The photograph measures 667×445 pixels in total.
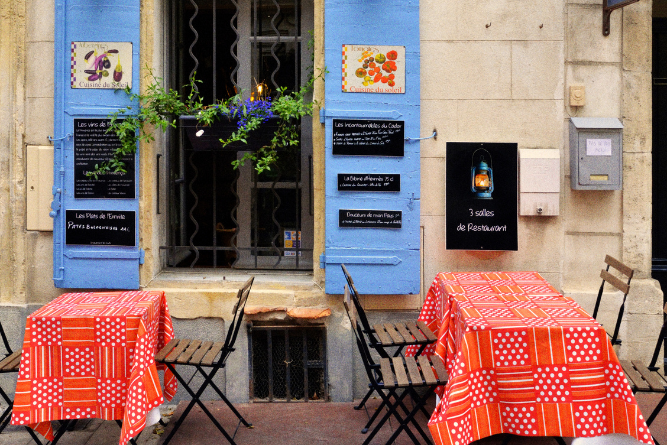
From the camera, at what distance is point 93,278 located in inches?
195

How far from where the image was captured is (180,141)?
5430 millimetres

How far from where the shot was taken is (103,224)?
495cm

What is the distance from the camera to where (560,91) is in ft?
16.7

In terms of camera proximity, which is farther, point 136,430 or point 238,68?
point 238,68

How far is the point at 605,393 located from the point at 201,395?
9.31 feet

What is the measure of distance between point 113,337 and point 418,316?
2269 millimetres

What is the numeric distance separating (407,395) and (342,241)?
4.17 feet

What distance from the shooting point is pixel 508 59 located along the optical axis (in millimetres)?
5069

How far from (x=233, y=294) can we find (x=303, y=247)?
78cm

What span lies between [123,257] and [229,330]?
1.09 meters

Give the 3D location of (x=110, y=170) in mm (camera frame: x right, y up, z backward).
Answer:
(-1686, 393, -4893)

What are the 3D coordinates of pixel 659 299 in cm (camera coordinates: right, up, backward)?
(246, -58, -523)

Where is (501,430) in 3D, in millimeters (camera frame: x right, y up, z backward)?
(904, -1127, -3719)

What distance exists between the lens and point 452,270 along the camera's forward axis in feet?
17.0

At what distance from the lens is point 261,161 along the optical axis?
4935mm

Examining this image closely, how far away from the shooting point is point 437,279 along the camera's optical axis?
482 centimetres

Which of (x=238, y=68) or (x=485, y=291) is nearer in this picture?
(x=485, y=291)

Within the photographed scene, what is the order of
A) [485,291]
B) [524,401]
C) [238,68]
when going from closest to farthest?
[524,401] < [485,291] < [238,68]

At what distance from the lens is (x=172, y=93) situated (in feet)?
16.2

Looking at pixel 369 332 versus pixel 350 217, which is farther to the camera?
pixel 350 217

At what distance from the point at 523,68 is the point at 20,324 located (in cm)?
431

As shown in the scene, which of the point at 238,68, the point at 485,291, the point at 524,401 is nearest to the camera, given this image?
the point at 524,401
